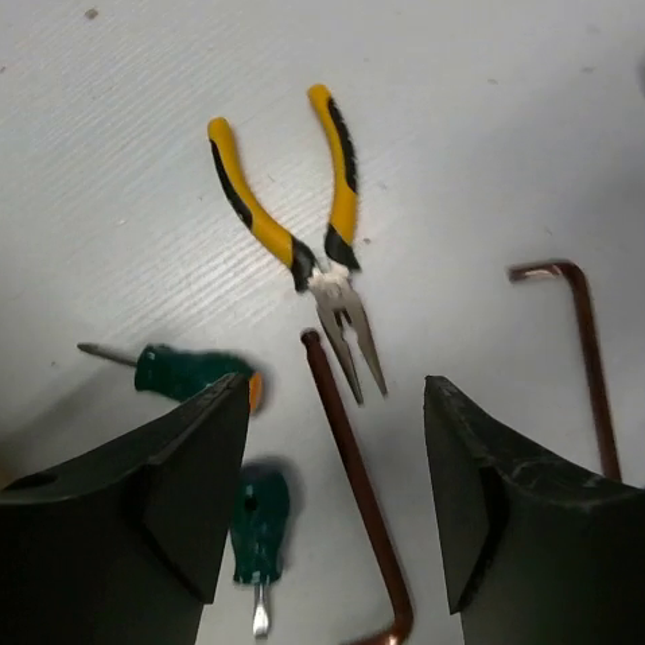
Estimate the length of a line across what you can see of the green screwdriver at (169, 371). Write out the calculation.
Actual size ≈ 2.4 cm
Edges: (166, 396), (172, 348)
Size in pixels = √((172 − 166)² + (396 − 348)²) = 48 px
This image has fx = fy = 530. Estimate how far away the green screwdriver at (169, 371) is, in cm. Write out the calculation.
Depth = focal length × actual size / size in pixels = 530 × 2.4 / 48 = 26.5 cm
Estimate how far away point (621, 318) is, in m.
0.288
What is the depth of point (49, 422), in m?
0.279
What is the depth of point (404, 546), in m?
0.286
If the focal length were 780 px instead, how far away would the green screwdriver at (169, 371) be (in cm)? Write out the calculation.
Depth = focal length × actual size / size in pixels = 780 × 2.4 / 48 = 39.0 cm
